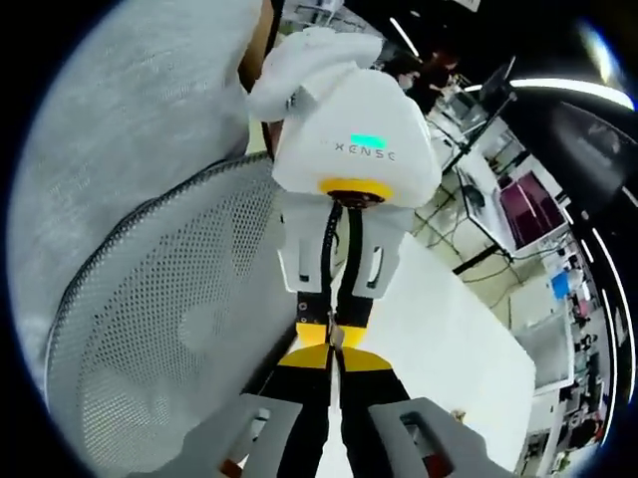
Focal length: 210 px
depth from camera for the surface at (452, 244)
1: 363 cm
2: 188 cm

2

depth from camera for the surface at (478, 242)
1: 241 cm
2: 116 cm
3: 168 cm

3

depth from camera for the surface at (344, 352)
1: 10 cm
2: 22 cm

1

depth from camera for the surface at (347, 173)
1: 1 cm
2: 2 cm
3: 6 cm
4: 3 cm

3

